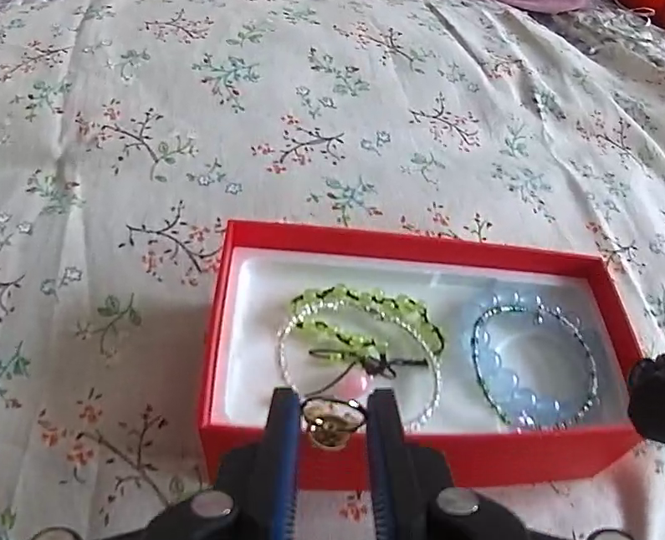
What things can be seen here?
Ring, beaded bracelets, red box, floral cloth, gripper
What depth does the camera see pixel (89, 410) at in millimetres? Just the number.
194
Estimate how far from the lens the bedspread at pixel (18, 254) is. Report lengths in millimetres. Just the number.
235
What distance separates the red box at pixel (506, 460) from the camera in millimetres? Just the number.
175
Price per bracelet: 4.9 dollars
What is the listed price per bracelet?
The listed price is 4.9 dollars per bracelet.
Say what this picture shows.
The picture shows a gripper with a gold-colored ring at its fingertips, in front of a red box of beaded bracelets on a floral cloth.
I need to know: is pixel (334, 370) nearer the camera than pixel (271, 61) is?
Yes
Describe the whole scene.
A red box with a white inside sits on a pale cloth printed with small branches and flowers. Several beaded bracelets lie in the box, including green, clear and light blue ones. In front of it, a gripper has a gold-colored ring between its two dark fingers.
